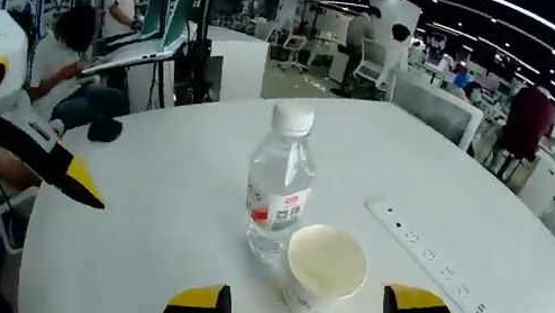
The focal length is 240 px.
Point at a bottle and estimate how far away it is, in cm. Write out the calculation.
Pixel: (280, 178)
Endpoints: (250, 171), (310, 189)
Size in pixels = √((310 − 250)² + (189 − 171)²) = 63 px
Physical size ≈ 5.8 cm
Depth = focal length × physical size / size in pixels = 240 × 5.8 / 63 = 22.1 cm
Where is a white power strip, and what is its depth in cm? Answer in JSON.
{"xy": [447, 276], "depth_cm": 29.9}
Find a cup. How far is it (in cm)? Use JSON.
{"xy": [325, 270], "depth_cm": 19.6}
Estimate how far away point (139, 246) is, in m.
0.25
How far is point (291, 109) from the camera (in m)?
0.19
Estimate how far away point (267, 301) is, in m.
0.24
